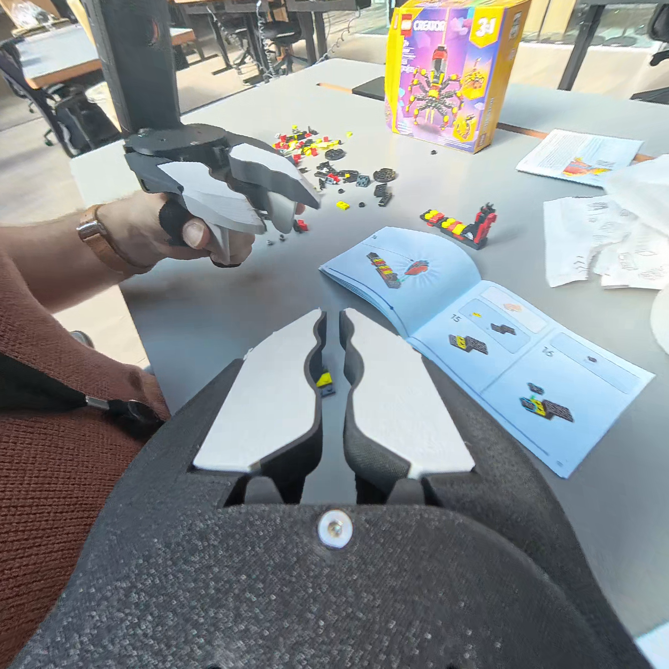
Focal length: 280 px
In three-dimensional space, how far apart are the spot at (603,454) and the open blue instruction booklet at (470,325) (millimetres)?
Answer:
115 millimetres
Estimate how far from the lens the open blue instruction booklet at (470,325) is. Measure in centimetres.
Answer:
23.5 centimetres
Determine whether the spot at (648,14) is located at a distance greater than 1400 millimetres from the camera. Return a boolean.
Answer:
true
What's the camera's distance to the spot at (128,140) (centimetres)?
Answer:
21.7 centimetres
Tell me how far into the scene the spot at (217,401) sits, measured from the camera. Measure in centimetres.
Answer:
7.8 centimetres
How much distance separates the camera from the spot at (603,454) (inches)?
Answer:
6.9 inches
